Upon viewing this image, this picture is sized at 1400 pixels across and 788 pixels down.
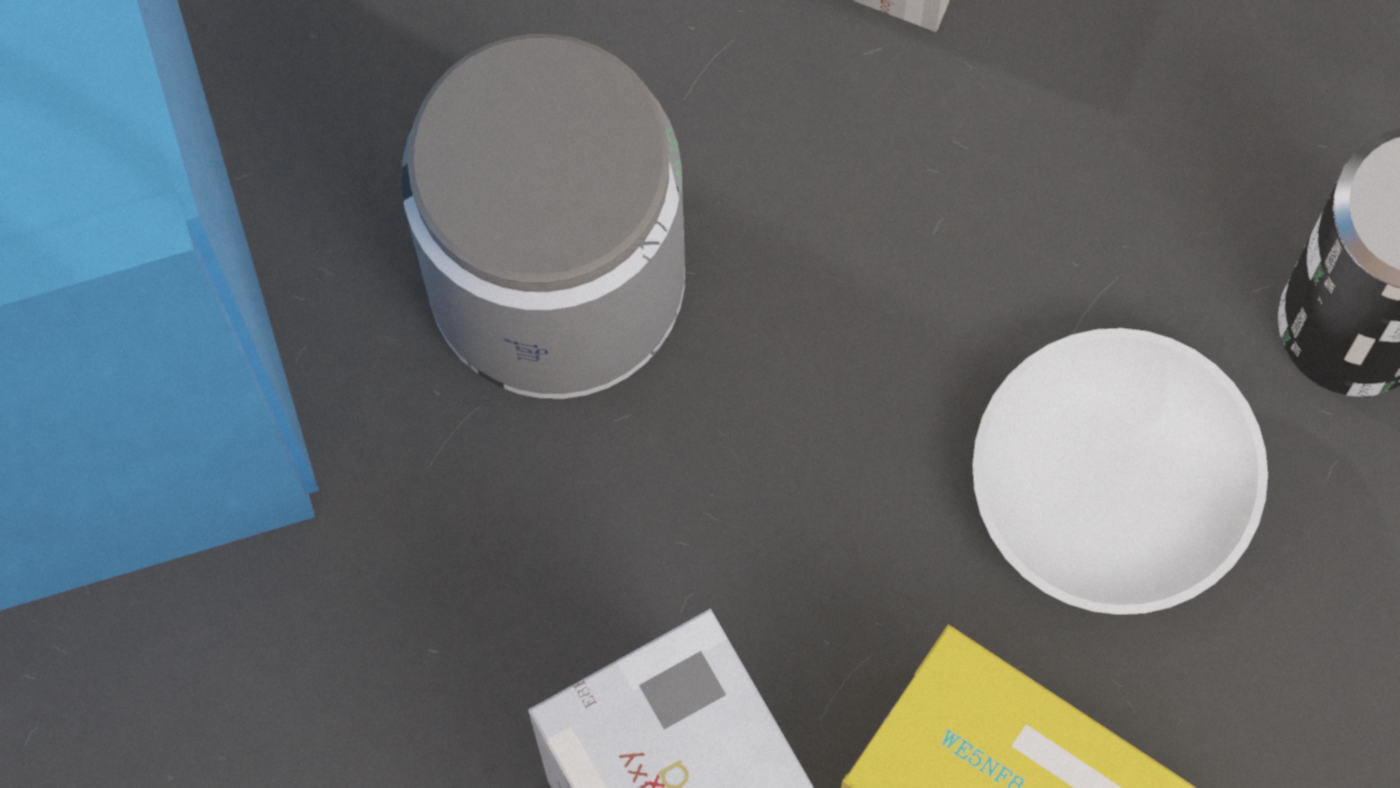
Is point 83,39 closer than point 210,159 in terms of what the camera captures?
Yes

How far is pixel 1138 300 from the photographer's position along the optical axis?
1.318 meters

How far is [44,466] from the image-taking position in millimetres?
1151

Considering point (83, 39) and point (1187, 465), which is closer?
point (83, 39)

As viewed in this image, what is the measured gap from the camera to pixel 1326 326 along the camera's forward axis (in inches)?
49.29

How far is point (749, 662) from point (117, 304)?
33.0 cm

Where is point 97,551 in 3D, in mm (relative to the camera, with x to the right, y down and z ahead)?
(-196, 51, 1259)

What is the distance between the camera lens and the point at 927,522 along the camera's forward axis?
129.9 centimetres

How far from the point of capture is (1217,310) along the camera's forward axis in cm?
131.7

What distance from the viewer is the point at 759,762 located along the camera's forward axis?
1143 millimetres

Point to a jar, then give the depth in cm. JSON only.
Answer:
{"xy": [547, 215], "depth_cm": 118.8}

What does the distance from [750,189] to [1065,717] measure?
23.4cm

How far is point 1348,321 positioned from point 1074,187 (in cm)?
13.2

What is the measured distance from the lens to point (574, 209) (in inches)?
46.79

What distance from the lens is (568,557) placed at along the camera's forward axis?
1.297 meters

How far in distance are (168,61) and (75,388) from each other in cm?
10.0

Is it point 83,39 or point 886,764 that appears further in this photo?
point 886,764

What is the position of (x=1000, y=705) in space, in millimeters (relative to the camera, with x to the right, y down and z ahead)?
(93, 97, 1202)
